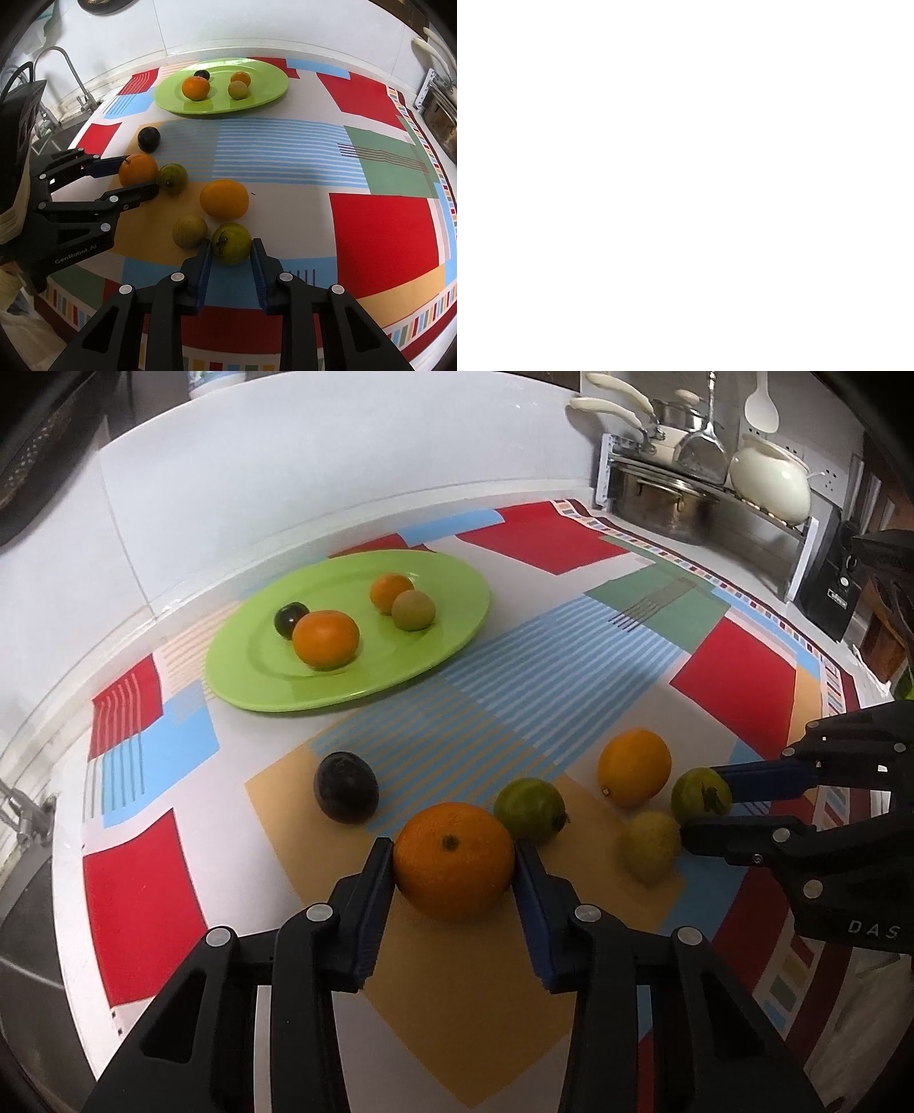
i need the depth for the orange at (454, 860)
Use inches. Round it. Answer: 4 inches
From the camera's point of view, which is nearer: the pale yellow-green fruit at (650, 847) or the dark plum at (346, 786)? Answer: the pale yellow-green fruit
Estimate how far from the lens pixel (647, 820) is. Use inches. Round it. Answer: 5 inches
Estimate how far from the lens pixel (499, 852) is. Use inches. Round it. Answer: 4 inches
